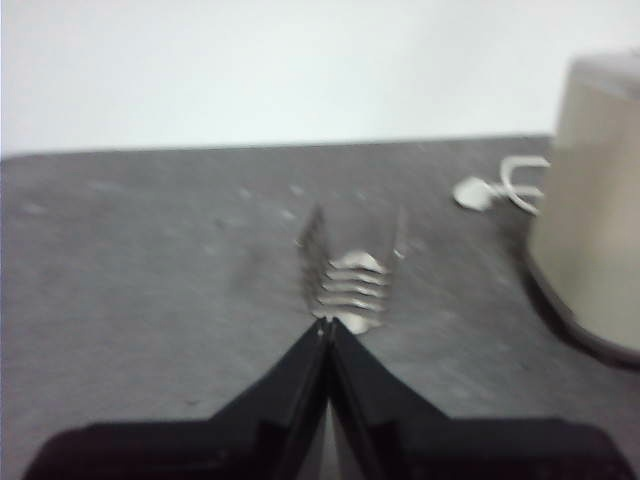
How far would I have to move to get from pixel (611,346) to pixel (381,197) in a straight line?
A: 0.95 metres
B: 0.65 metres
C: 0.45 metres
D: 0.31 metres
D
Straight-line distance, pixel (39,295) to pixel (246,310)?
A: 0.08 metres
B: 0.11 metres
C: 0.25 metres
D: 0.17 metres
D
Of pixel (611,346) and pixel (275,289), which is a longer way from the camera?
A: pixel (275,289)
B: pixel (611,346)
A
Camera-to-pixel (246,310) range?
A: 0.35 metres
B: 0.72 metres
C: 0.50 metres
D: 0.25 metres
A
